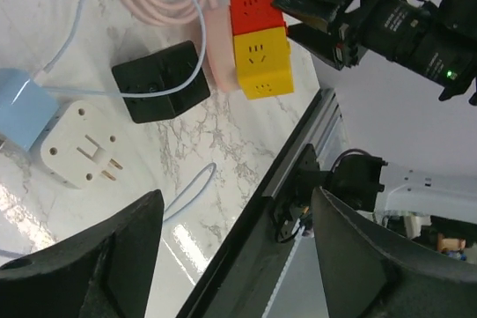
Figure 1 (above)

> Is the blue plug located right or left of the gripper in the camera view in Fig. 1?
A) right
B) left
B
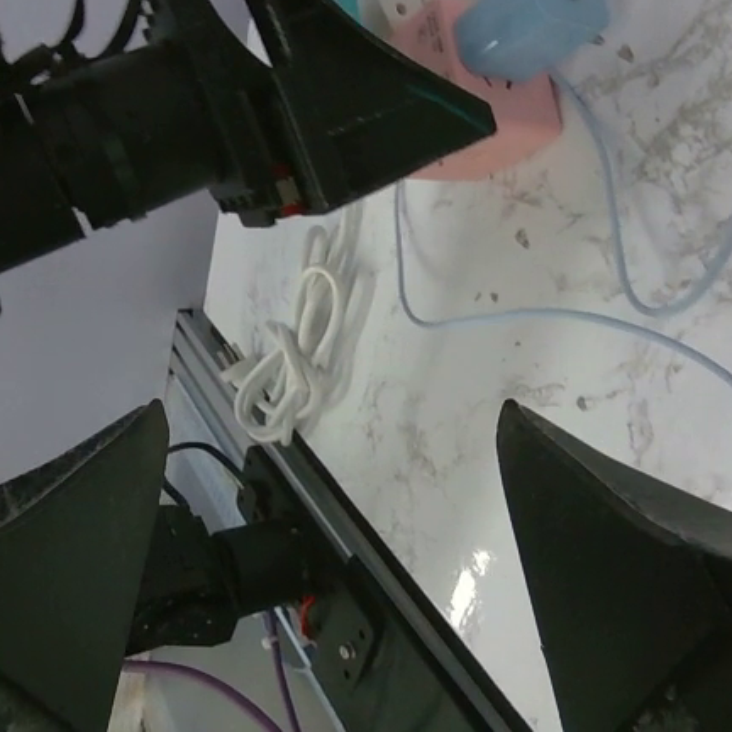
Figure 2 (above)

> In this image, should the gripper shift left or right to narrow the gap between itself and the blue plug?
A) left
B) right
B
